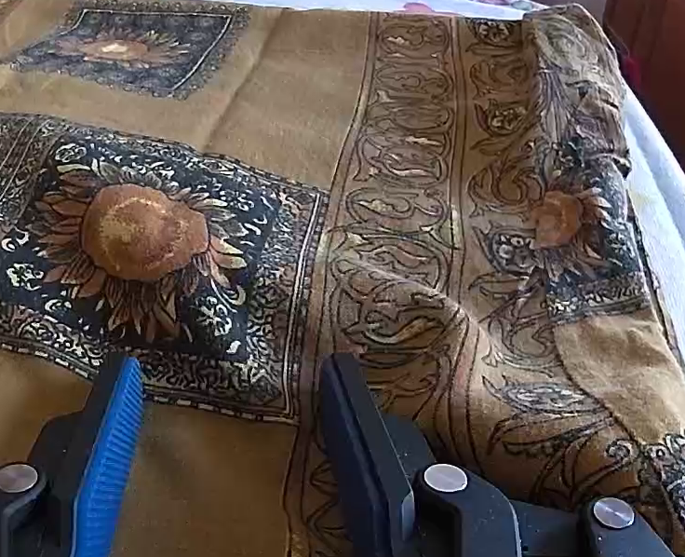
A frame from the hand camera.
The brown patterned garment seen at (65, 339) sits 121 mm from the camera.
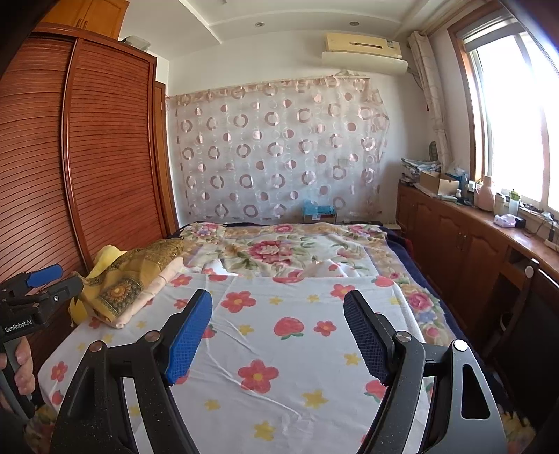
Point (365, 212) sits 2071 mm from the camera.
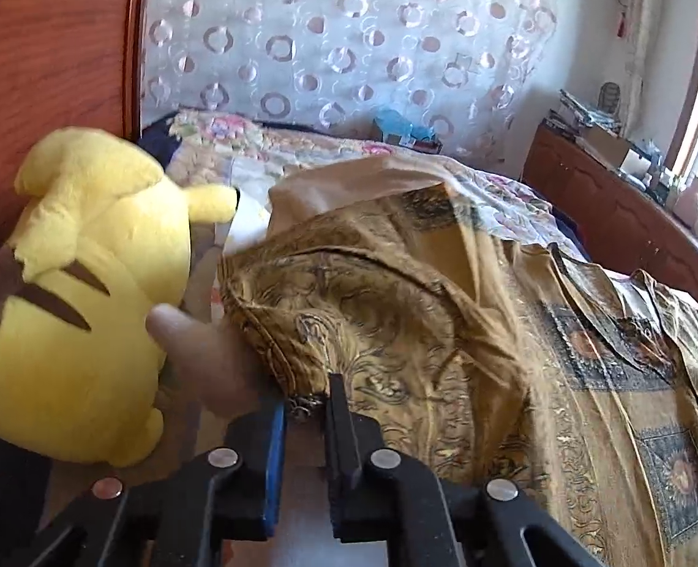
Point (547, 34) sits 1604 mm from the camera.
